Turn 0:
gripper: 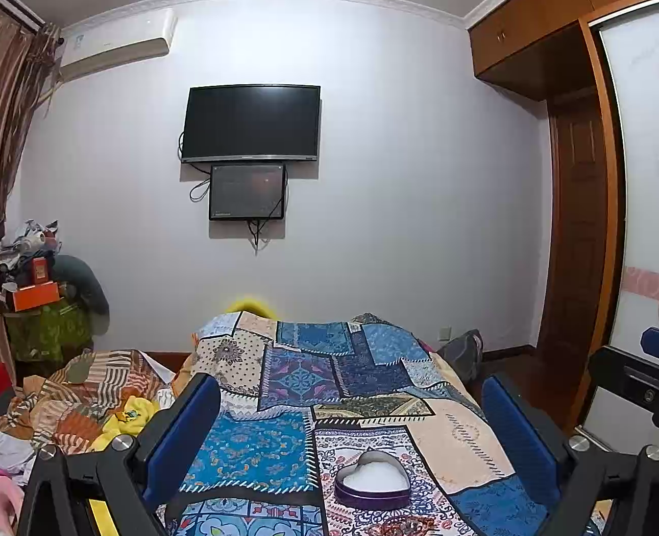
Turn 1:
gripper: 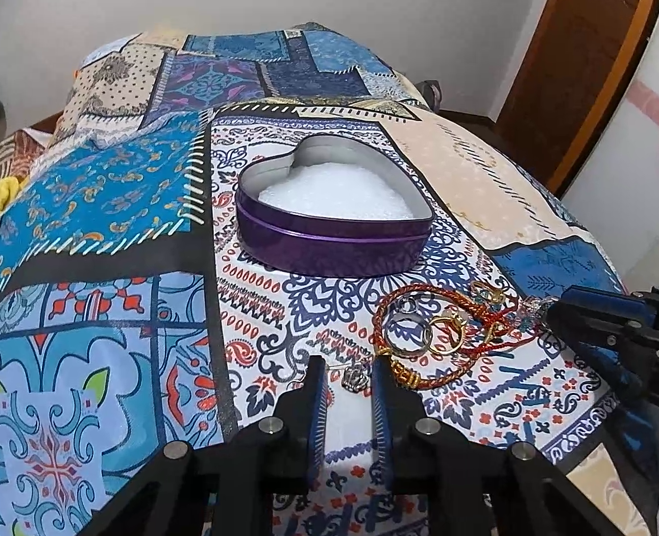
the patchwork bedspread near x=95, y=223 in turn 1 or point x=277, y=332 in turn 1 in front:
point x=277, y=332 in turn 1
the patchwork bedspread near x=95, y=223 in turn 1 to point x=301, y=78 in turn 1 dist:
1.8 ft
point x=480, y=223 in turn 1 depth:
0.7 ft
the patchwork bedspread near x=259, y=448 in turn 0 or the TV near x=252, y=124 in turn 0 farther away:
the TV
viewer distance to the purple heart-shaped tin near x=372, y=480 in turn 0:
1.1 ft
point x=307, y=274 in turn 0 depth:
5.7 ft
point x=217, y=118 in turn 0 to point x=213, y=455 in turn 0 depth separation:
3.4 ft
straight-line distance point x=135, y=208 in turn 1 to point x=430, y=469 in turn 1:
0.7 ft
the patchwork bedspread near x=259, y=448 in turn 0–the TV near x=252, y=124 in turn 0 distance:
5.0 ft
